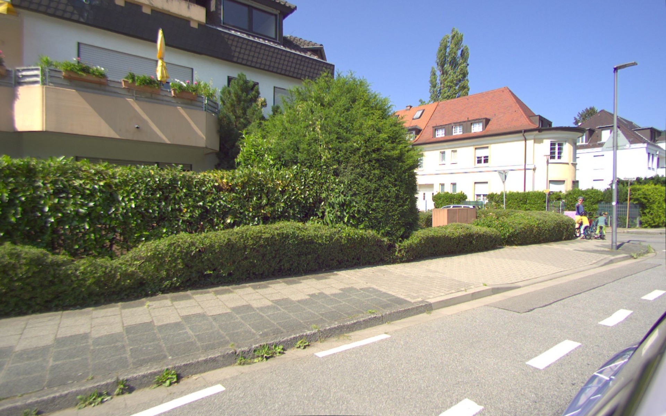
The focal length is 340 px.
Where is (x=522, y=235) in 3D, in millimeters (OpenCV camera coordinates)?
(6332, 1004, 11244)

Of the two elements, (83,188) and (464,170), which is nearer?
(83,188)

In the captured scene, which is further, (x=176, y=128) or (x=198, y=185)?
(x=176, y=128)

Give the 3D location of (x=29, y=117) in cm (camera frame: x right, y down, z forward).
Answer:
(-617, -172, 711)

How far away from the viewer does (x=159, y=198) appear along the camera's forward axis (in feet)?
20.3

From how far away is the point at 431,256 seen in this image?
28.0ft

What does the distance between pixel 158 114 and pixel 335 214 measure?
4910mm

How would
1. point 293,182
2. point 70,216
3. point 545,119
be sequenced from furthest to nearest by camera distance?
point 545,119
point 293,182
point 70,216

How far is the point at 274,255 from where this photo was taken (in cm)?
637

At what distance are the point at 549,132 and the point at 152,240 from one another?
101 ft

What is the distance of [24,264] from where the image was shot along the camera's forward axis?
4.08 meters

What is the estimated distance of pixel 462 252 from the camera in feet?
30.6

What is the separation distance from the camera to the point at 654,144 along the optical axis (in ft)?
131

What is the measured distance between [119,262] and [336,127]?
492 cm

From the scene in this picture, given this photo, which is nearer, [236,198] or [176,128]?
[236,198]

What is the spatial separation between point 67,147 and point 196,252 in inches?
236

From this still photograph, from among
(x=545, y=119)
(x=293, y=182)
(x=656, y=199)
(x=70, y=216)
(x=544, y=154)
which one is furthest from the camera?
(x=545, y=119)

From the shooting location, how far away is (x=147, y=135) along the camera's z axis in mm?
8158

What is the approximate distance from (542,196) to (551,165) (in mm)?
6236

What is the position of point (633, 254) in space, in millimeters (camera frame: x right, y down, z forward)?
(9102, 1456, 10267)

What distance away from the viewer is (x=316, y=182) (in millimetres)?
7388

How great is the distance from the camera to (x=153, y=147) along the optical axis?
9.79 m

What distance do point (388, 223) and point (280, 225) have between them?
8.89 feet
